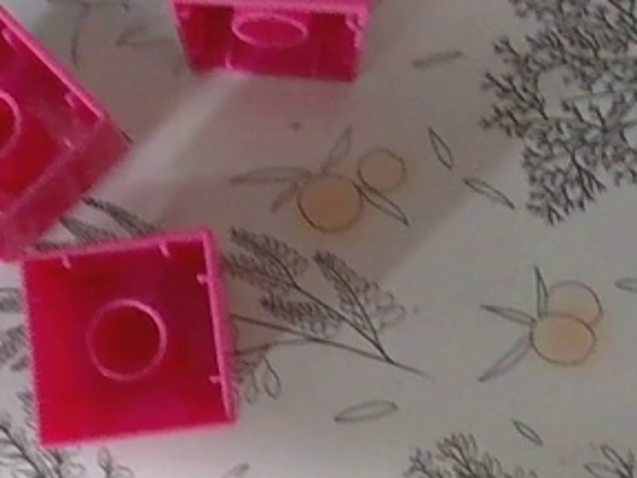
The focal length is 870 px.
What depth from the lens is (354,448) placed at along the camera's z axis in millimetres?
155

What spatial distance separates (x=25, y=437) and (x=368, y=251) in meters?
0.072

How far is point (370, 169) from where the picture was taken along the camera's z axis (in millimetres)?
163

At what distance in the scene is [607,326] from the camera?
0.160m

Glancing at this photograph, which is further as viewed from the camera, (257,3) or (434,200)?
(434,200)

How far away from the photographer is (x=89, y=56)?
16.6 cm

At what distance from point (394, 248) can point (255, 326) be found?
0.029 meters

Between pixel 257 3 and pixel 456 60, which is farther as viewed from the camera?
pixel 456 60

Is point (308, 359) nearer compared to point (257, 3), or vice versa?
point (257, 3)

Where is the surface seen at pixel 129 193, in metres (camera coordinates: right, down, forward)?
(-0.036, -0.009, 0.161)

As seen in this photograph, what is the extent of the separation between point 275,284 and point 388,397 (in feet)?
0.094

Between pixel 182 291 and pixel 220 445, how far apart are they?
33 millimetres

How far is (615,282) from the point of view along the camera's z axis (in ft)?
0.528

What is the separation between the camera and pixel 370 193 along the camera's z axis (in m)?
0.163

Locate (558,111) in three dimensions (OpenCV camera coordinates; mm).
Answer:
(43, -23, 166)

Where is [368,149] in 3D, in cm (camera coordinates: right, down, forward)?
(0.9, -1.6, 16.4)

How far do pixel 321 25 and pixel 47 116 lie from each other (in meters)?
0.049

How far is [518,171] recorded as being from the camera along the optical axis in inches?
6.46

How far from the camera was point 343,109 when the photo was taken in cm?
16.5

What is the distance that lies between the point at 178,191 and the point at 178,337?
0.034 meters

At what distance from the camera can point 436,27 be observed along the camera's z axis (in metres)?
0.168
